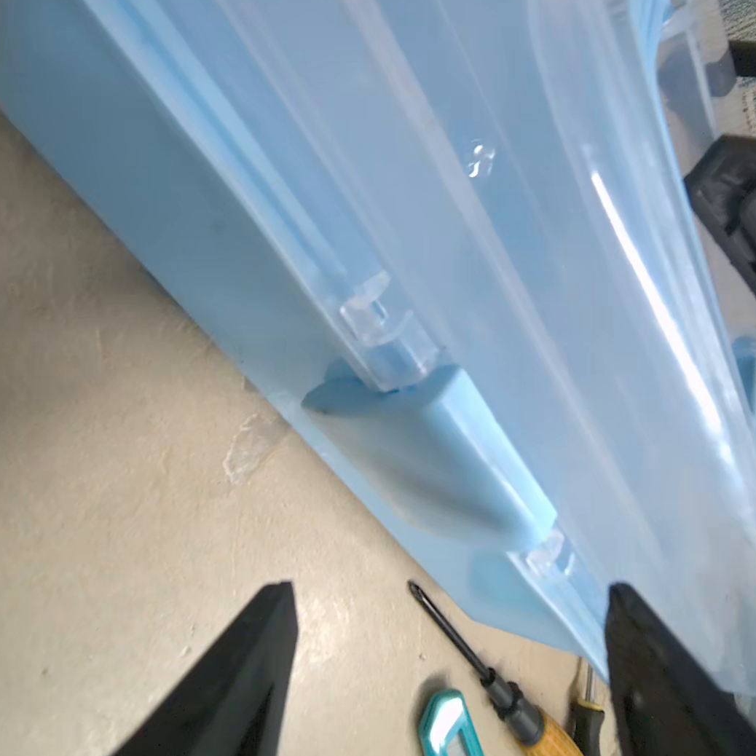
In the wrist camera image, what side-to-side and up-down translation aligns the tool tip with the teal knife at (x=449, y=742)? Report lengths in cm.
right 0.3 centimetres, down 15.8 centimetres
How much further along its pointing direction must the tool tip go to reach the level of the teal knife at (x=449, y=742)? Report lengths in cm.
roughly 5.4 centimetres
